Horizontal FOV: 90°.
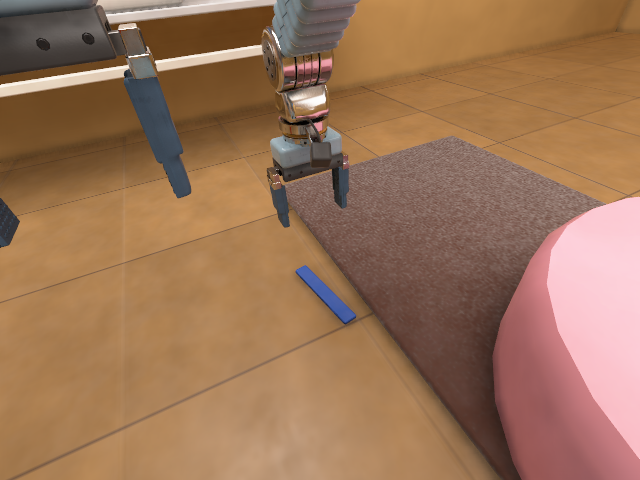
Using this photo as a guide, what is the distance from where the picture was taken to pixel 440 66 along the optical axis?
200.3 centimetres

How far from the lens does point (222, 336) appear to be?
0.61m

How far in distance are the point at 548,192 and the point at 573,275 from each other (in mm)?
572

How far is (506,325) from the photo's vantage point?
485mm

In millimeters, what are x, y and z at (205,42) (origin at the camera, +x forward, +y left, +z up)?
(1409, 503, 868)

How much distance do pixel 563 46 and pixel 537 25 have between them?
0.942 ft

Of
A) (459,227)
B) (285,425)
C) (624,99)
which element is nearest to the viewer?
(285,425)

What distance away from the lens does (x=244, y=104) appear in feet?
5.33

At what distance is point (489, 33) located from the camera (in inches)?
79.68

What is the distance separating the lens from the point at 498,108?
1.42m

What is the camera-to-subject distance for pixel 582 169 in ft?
3.22

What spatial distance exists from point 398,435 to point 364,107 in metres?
1.44

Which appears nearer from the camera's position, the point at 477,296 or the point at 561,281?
the point at 561,281

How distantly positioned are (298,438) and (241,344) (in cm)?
19.5

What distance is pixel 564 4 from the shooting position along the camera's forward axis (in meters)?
2.15

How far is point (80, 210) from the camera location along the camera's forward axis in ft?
3.27

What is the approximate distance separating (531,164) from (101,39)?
3.877 feet

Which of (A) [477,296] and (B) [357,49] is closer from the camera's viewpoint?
(A) [477,296]

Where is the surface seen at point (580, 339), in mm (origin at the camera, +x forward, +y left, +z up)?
(342, -277, -106)

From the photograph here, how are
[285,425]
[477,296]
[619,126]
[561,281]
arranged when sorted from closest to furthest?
[561,281] → [285,425] → [477,296] → [619,126]

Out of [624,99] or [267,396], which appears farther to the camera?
[624,99]

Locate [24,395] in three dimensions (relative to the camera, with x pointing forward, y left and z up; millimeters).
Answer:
(545, 502, -264)

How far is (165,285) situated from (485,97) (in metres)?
1.62
